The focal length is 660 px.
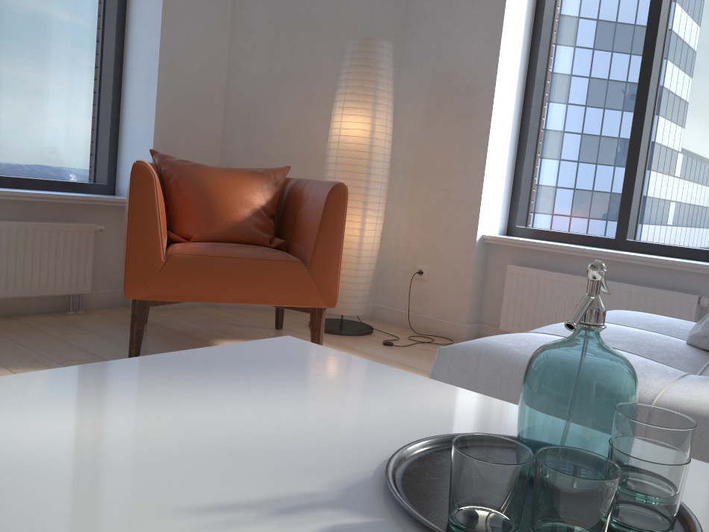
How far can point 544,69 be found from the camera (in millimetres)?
3803

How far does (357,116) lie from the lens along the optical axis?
3.41 m

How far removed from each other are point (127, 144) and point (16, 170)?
0.57m

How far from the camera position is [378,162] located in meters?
3.46

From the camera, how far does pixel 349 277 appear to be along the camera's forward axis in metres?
3.52

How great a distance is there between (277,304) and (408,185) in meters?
1.43

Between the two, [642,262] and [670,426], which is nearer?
[670,426]

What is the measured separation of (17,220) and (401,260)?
204 centimetres

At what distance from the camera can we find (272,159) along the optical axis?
3.90m

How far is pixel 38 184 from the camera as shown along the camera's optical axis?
3.44 m

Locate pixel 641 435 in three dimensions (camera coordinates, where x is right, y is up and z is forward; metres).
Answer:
(0.28, -0.17, 0.64)

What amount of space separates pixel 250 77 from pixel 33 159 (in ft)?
4.12

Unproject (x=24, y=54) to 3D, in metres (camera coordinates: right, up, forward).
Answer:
(-1.69, 1.08, 3.41)

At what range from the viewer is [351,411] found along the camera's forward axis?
3.13 ft

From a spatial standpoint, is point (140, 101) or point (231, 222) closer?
point (231, 222)

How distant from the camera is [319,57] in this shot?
152 inches

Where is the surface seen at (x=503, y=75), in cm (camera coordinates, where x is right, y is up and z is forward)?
(80, 102, 356)

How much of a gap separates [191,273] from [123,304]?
1253mm

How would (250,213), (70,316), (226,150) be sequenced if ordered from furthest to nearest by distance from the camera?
(226,150), (70,316), (250,213)

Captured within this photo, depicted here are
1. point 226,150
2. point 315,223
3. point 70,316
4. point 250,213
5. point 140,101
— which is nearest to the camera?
point 315,223

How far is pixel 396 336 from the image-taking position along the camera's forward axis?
3.62m

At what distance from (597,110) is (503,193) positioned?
2.19ft

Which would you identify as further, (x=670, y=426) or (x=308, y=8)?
(x=308, y=8)
